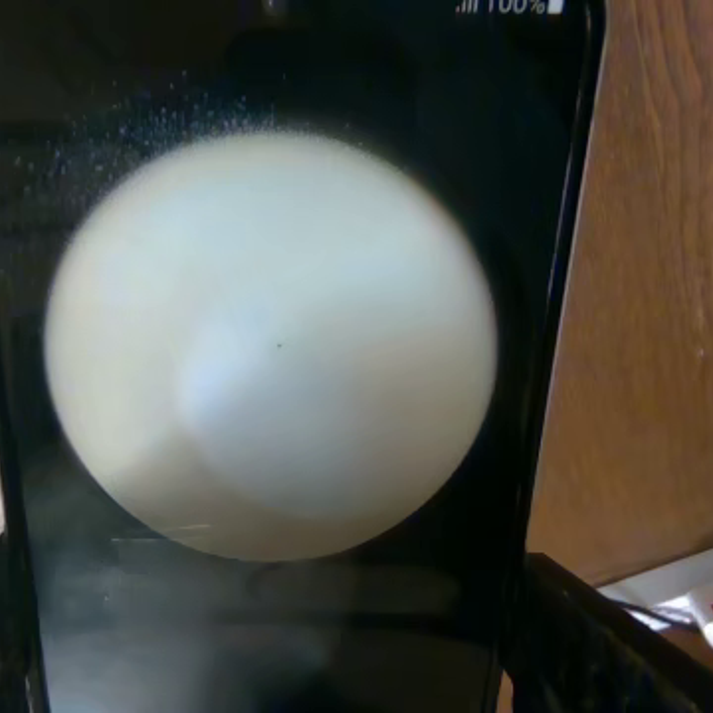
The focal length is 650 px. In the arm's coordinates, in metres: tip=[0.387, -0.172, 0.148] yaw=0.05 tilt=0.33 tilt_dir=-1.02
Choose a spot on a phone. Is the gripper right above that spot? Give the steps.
Phone: at (420, 92)
Spot straight below the gripper: (271, 585)
Gap right in the image ≈ 0.020 m
Gap up in the image ≈ 0.063 m
Image right, in the arm's axes = (cos(yaw), sin(yaw)) = (cos(0.05), sin(0.05)) = (0.999, 0.050)
Image up, in the arm's axes = (-sin(yaw), cos(yaw)) = (-0.050, 0.999)
Move = gap right · image right + gap up · image up = 0.020 · (0.999, 0.050) + 0.063 · (-0.050, 0.999) = (0.017, 0.064) m
Goal = tip + move = (0.387, -0.172) + (0.017, 0.064) = (0.404, -0.108) m
Length of the move = √(0.017² + 0.064²) = 0.066 m
Lined up (within 0.02 m)? 0.066 ≥ 0.02, so no
